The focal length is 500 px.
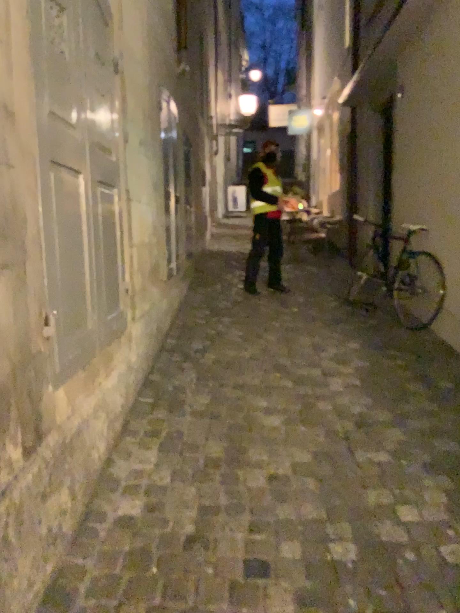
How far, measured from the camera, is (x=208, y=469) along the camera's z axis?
88.3 inches

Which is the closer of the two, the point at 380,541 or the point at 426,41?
the point at 380,541

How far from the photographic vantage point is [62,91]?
5.95 ft

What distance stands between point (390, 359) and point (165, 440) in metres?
1.86

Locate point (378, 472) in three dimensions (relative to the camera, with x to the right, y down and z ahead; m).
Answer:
(0.67, 0.77, 2.25)

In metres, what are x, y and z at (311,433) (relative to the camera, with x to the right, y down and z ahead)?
(0.42, 0.69, 2.60)

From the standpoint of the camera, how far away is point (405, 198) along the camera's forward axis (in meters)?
4.61

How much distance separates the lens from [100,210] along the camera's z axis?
2.38m

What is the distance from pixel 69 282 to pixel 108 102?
1055 mm

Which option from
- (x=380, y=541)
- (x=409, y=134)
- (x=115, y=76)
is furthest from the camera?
(x=409, y=134)

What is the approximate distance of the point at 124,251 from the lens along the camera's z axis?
2.93m

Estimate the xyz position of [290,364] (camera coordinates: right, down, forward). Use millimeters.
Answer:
(434, 458, 3598)

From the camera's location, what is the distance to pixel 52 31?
5.67 ft

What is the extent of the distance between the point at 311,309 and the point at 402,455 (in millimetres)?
2698

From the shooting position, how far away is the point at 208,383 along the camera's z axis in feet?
10.6

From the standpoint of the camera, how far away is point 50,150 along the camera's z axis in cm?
170

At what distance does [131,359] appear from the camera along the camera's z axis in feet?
9.68

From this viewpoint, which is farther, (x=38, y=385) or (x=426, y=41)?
(x=426, y=41)

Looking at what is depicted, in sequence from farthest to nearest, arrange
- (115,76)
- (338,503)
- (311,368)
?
(311,368) → (115,76) → (338,503)

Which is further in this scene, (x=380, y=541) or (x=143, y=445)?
(x=143, y=445)

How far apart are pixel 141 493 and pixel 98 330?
752mm

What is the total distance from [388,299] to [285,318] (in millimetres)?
1086

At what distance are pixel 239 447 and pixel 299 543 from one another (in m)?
0.68
